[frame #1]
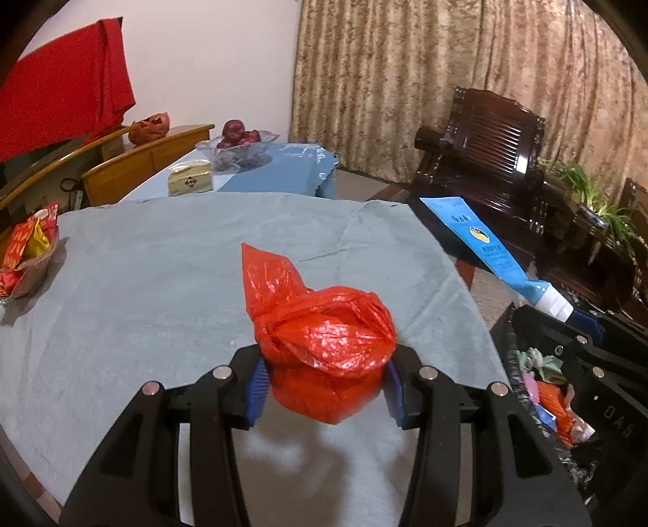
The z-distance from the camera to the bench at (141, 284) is 30.0 centimeters.
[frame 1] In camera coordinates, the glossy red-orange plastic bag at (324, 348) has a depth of 8.2 centimeters.
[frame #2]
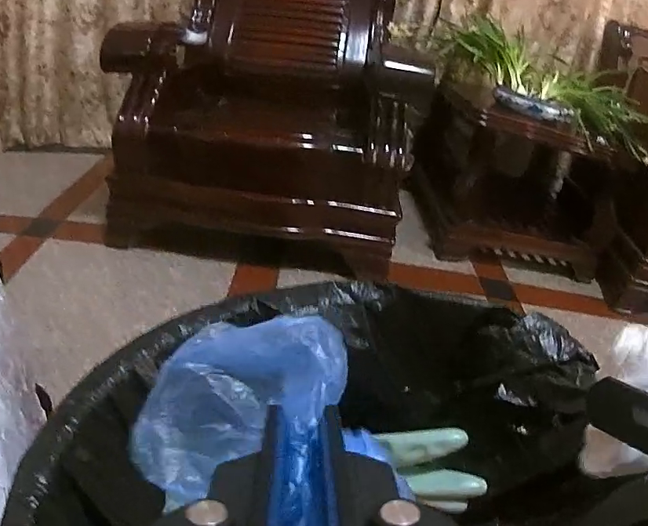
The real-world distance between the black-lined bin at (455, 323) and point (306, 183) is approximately 93.4 centimeters.
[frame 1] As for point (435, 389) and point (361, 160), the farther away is point (361, 160).
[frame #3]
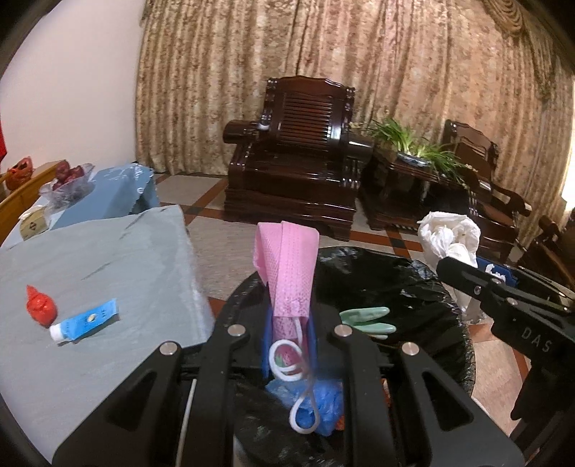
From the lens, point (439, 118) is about 145.2 centimeters away.
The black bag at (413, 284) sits 30.3 centimeters from the camera.
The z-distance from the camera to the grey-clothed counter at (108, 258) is 31.3 centimeters.
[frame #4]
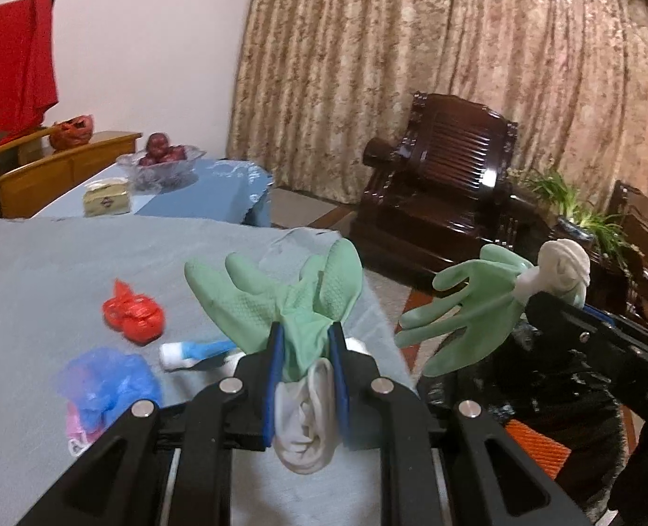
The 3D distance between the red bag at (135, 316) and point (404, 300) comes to 117.5 centimeters.
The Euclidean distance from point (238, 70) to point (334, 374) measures 274.1 centimeters.
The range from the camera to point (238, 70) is 207.0 centimeters.
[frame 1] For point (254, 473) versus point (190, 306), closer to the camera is point (254, 473).
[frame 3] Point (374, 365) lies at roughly 5.9 centimeters from the camera.
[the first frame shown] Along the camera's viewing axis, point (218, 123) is 157.6 centimeters out.
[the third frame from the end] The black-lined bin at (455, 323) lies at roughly 31.4 centimeters from the camera.
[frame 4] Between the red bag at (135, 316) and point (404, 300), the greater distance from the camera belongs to point (404, 300).
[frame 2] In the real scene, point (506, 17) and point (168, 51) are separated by 127.8 centimeters, point to point.
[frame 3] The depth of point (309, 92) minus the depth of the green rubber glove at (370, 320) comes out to 115.2 centimeters.
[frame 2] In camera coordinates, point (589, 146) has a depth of 132.1 centimeters.
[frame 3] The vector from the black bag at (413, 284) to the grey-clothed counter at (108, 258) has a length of 53.8 centimeters.
